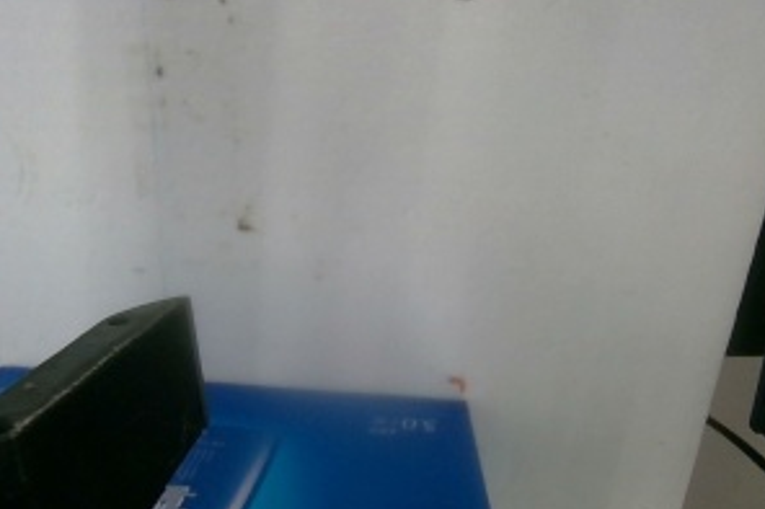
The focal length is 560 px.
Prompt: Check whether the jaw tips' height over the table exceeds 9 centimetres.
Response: yes

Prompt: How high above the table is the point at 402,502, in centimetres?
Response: 8.6 centimetres

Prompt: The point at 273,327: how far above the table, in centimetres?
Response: 0.0 centimetres

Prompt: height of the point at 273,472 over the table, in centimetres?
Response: 7.4 centimetres

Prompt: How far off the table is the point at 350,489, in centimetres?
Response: 8.0 centimetres

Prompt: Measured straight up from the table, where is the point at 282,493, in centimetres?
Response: 8.7 centimetres

